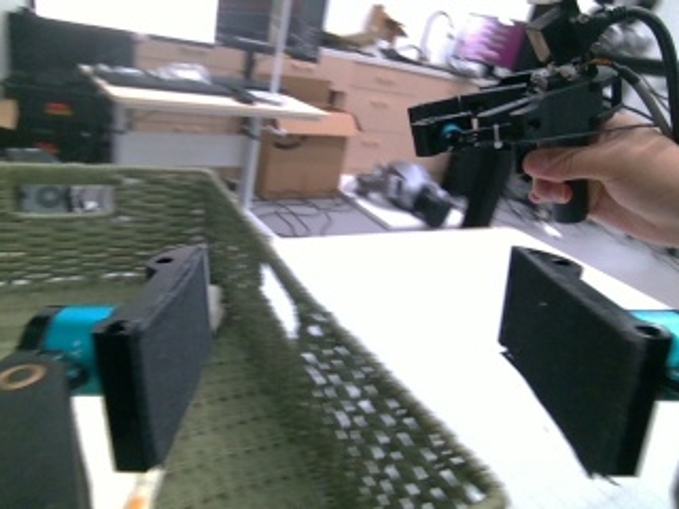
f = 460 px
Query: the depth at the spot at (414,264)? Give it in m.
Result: Measured from the camera, the spot at (414,264) is 0.65 m away.
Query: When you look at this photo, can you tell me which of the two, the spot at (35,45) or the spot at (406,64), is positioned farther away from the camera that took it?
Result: Checking the spot at (35,45) against the spot at (406,64), the farther from the camera turns out to be the spot at (406,64).
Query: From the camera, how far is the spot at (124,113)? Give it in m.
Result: The spot at (124,113) appears at a camera distance of 1.72 m.
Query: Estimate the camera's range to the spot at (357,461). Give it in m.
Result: The camera sees the spot at (357,461) at a depth of 0.25 m.
